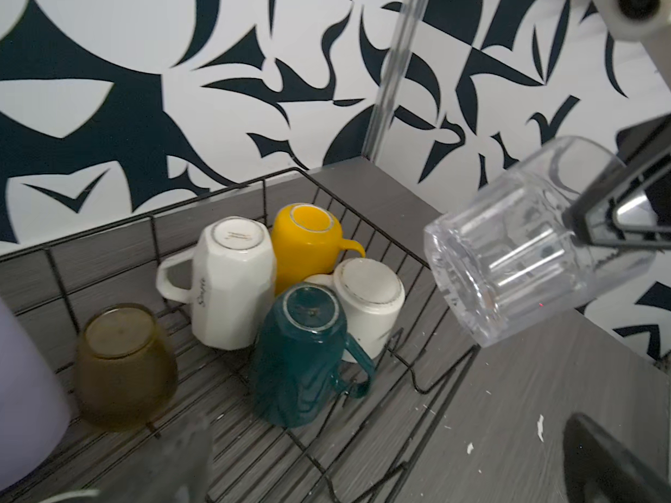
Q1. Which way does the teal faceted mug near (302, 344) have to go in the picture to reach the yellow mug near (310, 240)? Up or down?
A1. up

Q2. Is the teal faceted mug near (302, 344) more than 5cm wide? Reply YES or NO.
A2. YES

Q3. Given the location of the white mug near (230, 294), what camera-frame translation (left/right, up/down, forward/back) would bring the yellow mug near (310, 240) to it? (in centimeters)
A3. left 6.1cm, down 4.5cm, back 6.3cm

